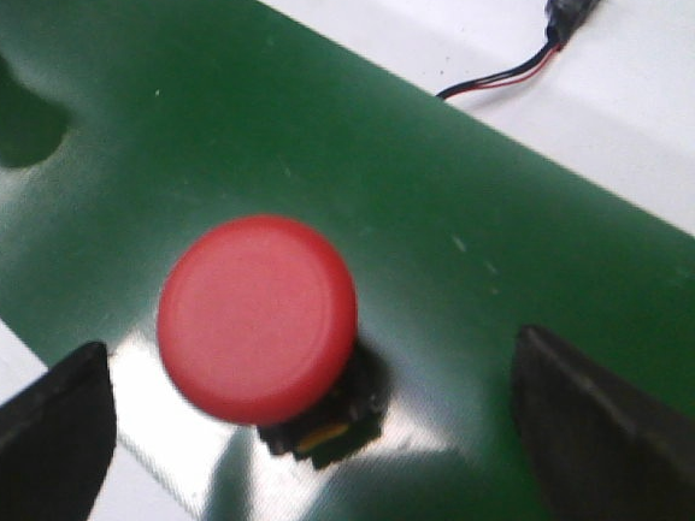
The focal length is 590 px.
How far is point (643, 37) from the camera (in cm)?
28.1
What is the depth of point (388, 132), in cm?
20.0
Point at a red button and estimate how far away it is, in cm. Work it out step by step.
Position in the image: (257, 319)
Edge pixels: (257, 215), (257, 424)
Size in pixels = 424 - 215 = 209 px
Physical size ≈ 3.9 cm
Distance from the camera = focal length · physical size / size in pixels = 590 · 3.9 / 209 = 11.0 cm
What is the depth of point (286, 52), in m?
0.220
